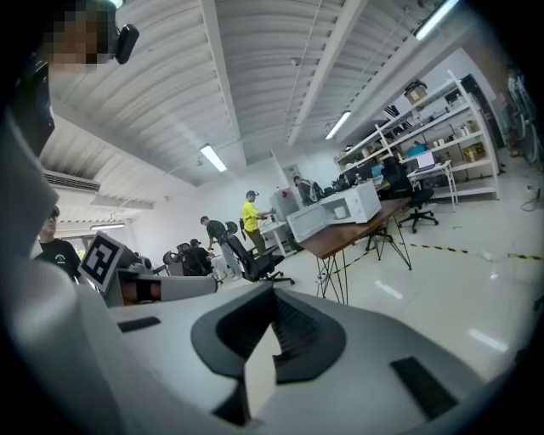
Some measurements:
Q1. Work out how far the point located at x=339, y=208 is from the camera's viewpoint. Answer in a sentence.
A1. Its depth is about 3 ft.

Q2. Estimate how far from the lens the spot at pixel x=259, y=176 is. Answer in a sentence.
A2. It's roughly 12 ft from the lens.

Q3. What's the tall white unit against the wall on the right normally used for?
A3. Storing items on shelves

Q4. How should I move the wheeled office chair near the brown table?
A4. Hold it by the backrest and roll it slowly on its casters, keeping clear of the table legs.

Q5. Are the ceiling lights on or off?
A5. On

